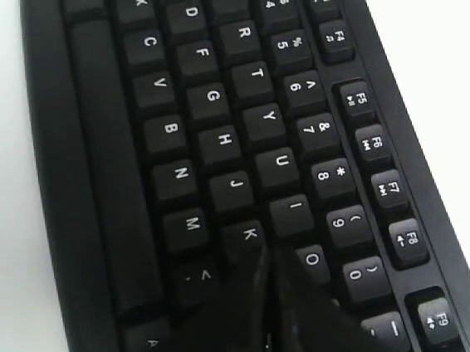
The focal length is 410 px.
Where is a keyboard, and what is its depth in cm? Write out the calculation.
Location: (208, 109)
Edges: (43, 199), (440, 199)
Apparent span = 440 - 43 = 397 px
Real span ≈ 15.0 cm
Distance from the camera = focal length × real span / apparent span = 410 × 15.0 / 397 = 15.5 cm
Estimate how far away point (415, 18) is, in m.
0.194
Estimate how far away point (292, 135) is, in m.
0.159
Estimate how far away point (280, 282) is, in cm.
9.2
